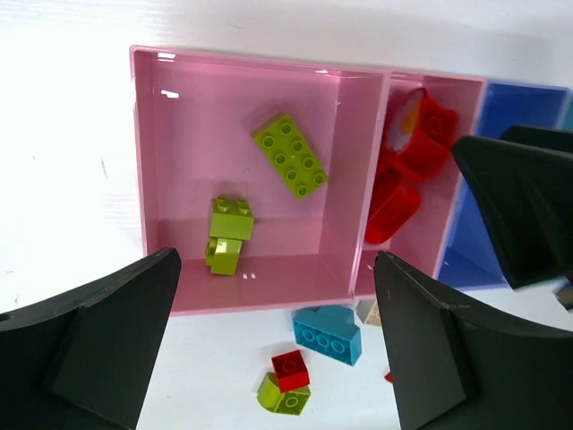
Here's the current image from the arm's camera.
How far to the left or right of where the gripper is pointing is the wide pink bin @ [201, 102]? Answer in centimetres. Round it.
6 centimetres left

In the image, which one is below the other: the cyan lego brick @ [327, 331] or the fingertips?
the cyan lego brick @ [327, 331]

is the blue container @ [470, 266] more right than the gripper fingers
yes

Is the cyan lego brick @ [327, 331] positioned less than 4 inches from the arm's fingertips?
no

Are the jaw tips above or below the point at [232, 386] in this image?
above

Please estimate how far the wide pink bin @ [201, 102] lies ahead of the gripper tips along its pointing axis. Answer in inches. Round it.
6 inches

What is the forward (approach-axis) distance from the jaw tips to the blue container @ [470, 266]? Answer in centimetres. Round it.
10 centimetres

